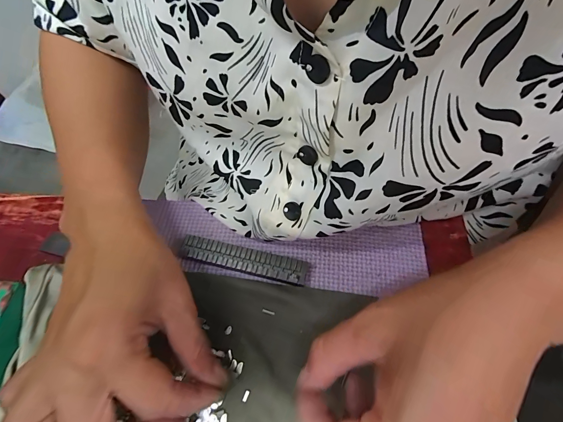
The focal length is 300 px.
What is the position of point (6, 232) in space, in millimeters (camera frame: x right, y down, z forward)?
(-239, 18, 263)

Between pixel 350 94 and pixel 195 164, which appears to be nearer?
pixel 350 94

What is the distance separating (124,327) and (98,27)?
212 millimetres

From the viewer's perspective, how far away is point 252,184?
20.4cm

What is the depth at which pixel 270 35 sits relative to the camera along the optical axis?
145 millimetres

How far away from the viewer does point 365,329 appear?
0.139 meters

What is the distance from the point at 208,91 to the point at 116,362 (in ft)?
0.476

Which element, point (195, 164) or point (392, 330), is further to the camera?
point (195, 164)

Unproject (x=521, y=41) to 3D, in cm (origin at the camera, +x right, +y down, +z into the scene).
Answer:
(8.1, -5.7, 10.2)

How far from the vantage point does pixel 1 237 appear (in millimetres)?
261

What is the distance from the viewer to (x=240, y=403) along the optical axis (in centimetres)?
18.9

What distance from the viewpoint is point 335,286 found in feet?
0.751

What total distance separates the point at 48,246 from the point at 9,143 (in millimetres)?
1422

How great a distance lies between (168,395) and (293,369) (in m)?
0.080

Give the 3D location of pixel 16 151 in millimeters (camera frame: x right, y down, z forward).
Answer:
(-1101, -247, 1261)

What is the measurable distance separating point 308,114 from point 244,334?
151mm

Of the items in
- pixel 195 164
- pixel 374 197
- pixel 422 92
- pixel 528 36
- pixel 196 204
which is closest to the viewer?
pixel 528 36

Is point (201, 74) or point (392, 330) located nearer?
point (392, 330)

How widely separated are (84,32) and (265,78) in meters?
0.164

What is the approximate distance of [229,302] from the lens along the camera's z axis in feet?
0.723

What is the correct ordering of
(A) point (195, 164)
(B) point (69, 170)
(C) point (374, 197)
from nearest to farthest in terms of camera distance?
(C) point (374, 197)
(B) point (69, 170)
(A) point (195, 164)

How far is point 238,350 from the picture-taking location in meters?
0.205

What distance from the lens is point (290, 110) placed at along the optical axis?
158 mm
